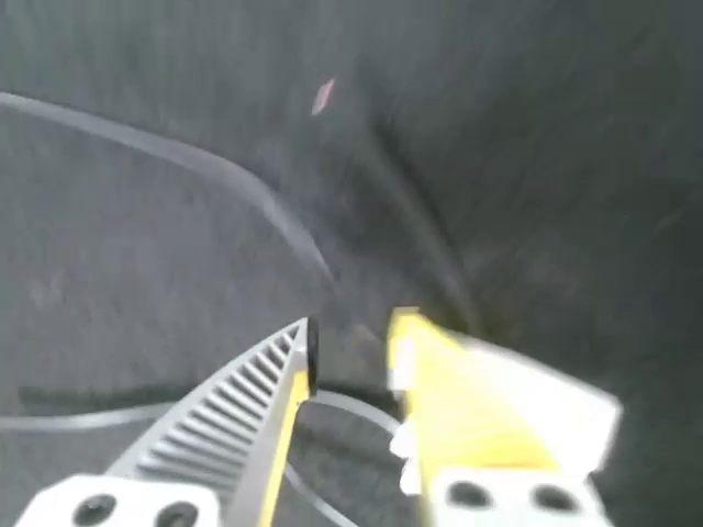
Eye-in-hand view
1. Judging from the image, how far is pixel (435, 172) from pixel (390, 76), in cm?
Approximately 2.9 cm.
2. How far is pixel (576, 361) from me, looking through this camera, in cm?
Depth: 15.2 cm.
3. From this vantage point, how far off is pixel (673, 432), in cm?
I'd estimate 15.8 cm.
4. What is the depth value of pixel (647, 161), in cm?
It's 13.7 cm away.
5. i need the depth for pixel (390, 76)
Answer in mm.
133 mm or so.
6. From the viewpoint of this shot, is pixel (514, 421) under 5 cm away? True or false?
false
